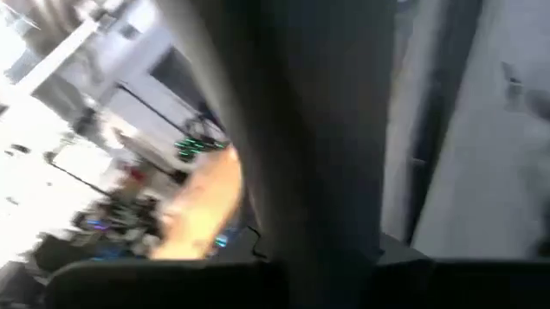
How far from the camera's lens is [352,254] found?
60 mm

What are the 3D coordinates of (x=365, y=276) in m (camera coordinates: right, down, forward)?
(0.018, 0.024, 0.054)

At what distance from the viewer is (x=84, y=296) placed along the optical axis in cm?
3.5

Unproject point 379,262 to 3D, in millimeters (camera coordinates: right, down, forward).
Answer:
(21, 22, 57)

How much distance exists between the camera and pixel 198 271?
0.03 m

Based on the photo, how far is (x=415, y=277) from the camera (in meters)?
0.04

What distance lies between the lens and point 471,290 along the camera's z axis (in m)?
0.04

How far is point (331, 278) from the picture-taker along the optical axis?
0.208ft

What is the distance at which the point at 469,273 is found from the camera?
0.04m

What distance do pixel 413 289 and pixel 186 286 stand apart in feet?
0.10

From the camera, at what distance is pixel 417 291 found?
1.49 inches

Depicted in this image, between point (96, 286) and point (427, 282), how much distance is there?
0.04 metres

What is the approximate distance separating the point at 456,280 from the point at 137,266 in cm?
4.0

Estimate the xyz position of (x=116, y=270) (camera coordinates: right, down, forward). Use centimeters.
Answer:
(-2.0, 1.4, 3.4)

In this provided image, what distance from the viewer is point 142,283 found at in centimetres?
3.5
